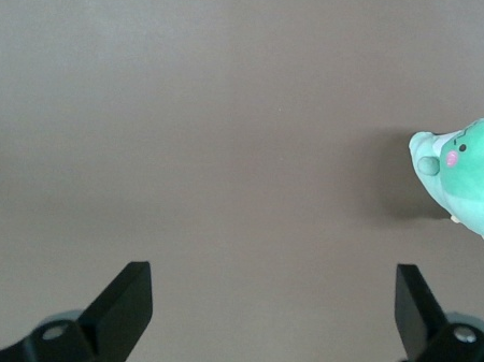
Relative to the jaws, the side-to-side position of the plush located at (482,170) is 0.19m right.
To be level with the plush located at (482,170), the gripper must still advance 0.24m.
